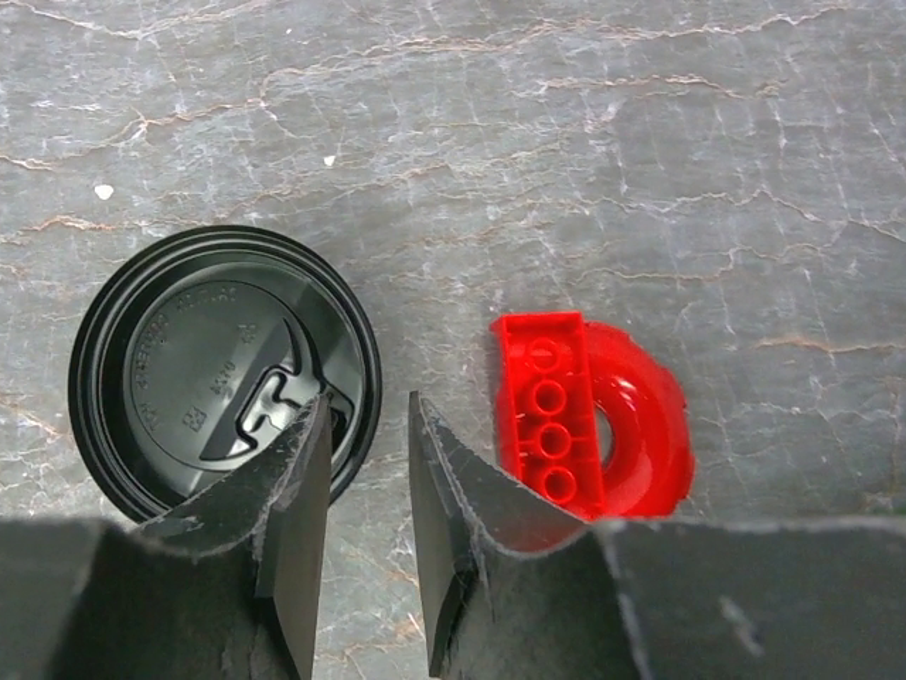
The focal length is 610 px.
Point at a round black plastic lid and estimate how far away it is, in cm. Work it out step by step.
Position in the image: (225, 332)
Opposite edges: (70, 385), (377, 351)
Size in pixels = sqrt((377 - 70)**2 + (385 - 351)**2) = 309 px
Actual size ~ 8.9 cm
Distance from the camera = focal length * actual size / size in pixels = 610 * 8.9 / 309 = 17.6 cm
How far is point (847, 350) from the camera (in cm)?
25.6
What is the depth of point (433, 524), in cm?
8.8
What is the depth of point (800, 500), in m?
0.244
